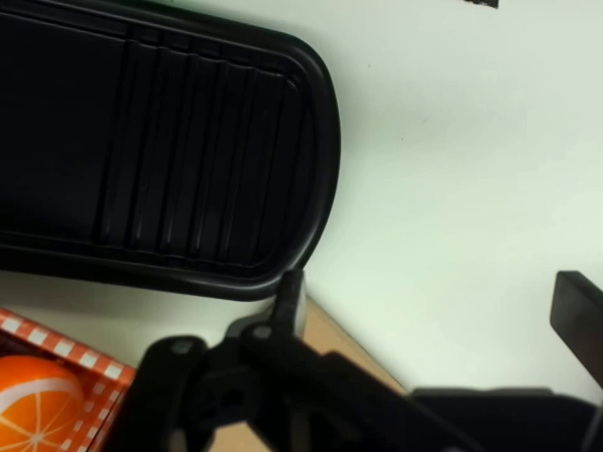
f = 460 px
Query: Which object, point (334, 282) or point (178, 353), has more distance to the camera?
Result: point (334, 282)
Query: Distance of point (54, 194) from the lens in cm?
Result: 27.8 centimeters
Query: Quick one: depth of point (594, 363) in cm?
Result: 12.6 centimeters
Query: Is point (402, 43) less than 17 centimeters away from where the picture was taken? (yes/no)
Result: no
